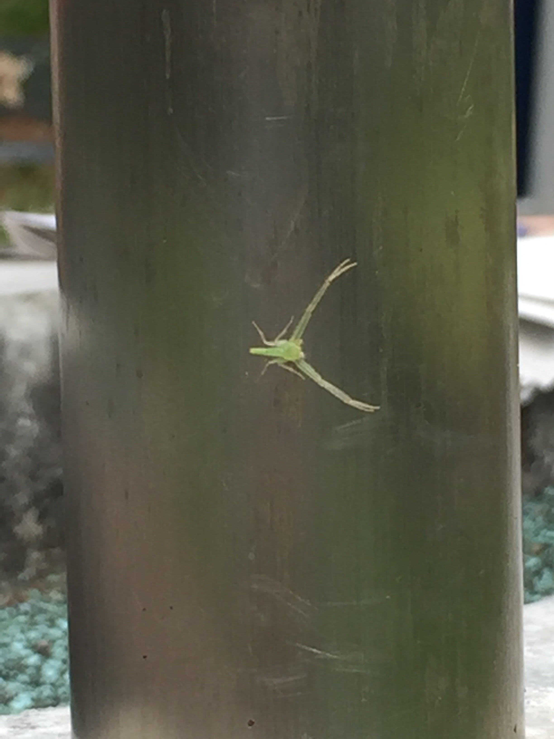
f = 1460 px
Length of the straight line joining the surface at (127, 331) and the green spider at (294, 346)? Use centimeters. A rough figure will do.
2 cm.

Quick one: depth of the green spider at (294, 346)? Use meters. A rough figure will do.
0.19 m.

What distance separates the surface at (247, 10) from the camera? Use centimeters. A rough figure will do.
19 cm.

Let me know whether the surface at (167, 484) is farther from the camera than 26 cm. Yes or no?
No.

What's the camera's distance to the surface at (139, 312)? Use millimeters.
194 mm.

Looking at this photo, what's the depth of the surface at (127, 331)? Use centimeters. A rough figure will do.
20 cm.

